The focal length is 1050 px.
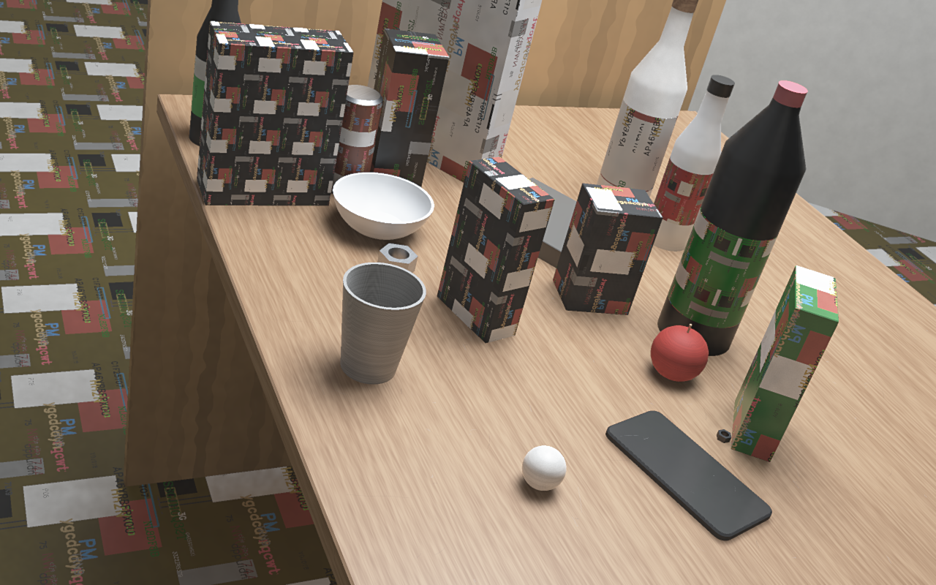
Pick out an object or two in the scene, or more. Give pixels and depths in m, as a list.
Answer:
- box (606,248): 1.172 m

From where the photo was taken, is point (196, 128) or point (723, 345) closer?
point (723, 345)

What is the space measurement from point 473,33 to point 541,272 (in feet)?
1.060

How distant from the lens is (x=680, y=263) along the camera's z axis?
1.185 metres

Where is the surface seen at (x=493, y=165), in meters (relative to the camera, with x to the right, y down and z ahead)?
(0.027, -0.131, 1.090)

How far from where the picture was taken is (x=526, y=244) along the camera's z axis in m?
1.069

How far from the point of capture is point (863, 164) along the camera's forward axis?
351.8 cm

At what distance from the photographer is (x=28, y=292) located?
2.295 m

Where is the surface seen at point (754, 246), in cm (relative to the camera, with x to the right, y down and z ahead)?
(30.4, -4.9, 111.8)

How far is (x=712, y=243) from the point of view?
113.0cm

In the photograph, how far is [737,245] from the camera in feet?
3.665

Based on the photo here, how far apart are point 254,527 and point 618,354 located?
3.166ft

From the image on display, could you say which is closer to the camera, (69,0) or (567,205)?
(567,205)

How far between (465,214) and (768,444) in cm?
38.6

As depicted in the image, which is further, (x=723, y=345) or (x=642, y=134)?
(x=642, y=134)

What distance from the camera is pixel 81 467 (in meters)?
1.906

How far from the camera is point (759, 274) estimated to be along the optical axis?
1.154 metres

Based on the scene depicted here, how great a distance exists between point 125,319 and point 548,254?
1315mm
